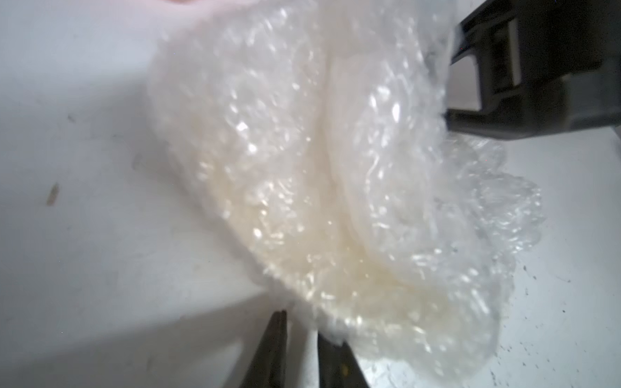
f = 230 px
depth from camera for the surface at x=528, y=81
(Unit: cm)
Its depth is about 9.5 cm.
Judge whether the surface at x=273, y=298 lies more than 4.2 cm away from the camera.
Yes
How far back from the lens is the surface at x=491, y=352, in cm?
13.4 cm or so.
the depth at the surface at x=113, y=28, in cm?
Estimated at 10.6 cm.
